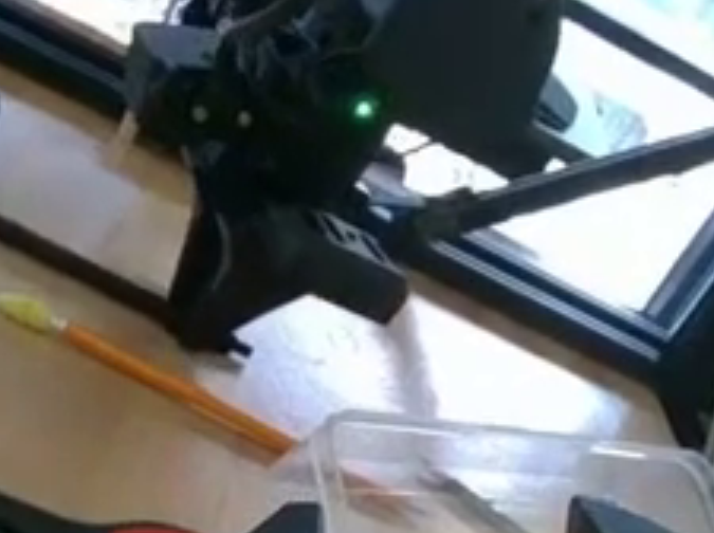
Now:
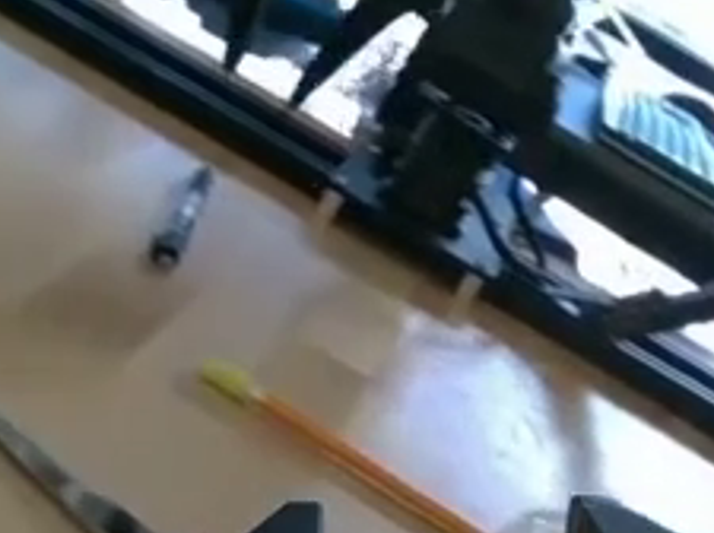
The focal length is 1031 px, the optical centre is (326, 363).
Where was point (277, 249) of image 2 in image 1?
[72, 173]
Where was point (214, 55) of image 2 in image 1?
out of view
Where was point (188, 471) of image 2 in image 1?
out of view
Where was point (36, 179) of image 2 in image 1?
out of view
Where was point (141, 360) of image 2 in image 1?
out of view
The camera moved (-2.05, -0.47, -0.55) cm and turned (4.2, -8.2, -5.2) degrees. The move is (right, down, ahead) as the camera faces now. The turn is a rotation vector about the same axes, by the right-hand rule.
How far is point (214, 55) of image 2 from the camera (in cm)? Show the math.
Match in image 1: out of view, so can't triangulate
Estimated depth ~ 78.3 cm
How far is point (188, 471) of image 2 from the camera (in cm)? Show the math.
Match in image 1: out of view, so can't triangulate
Estimated depth ~ 39.5 cm
